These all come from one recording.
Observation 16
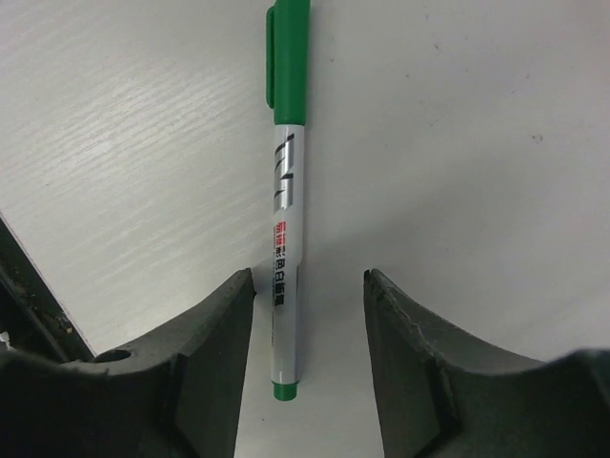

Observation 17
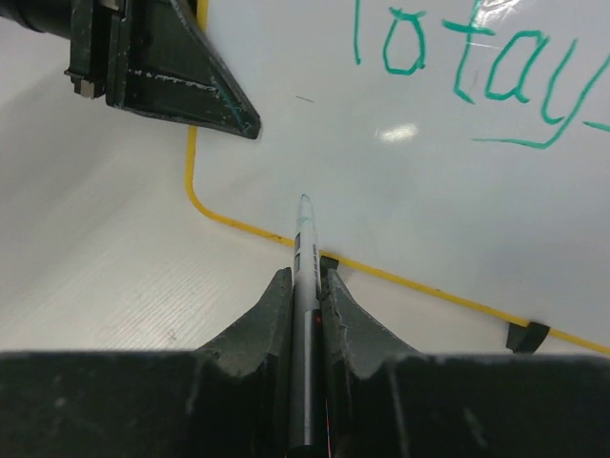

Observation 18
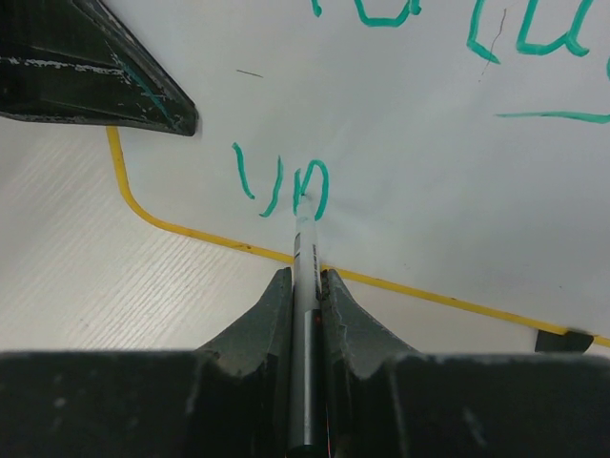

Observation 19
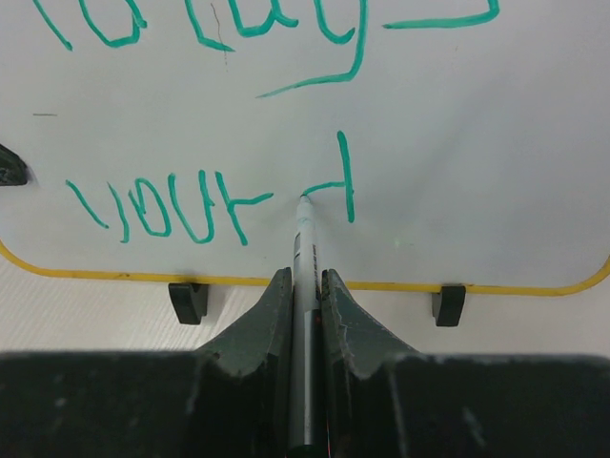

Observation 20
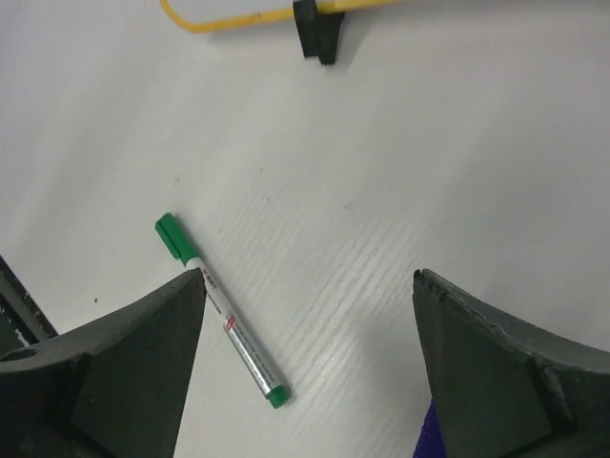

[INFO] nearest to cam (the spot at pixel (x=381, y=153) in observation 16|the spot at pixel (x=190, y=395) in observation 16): spot at pixel (x=190, y=395) in observation 16
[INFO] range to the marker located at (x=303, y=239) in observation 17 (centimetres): 16.6
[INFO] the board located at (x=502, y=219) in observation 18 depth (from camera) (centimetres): 19.0
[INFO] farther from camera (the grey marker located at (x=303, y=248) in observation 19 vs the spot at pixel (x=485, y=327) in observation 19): spot at pixel (x=485, y=327) in observation 19
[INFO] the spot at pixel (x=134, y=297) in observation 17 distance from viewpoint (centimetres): 30.2
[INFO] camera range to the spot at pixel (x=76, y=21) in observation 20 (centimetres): 39.6
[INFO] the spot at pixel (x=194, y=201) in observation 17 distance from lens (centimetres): 30.4
